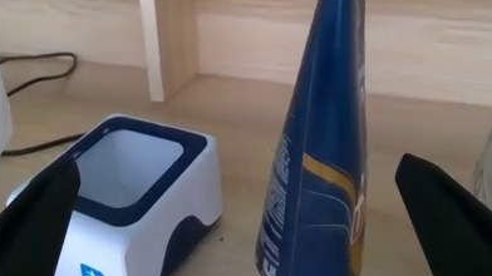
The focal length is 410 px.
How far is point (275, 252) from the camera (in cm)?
19.3
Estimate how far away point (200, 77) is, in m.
0.524
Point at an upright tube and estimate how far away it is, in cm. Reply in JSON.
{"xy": [320, 149], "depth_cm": 14.8}
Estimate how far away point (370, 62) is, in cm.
43.3
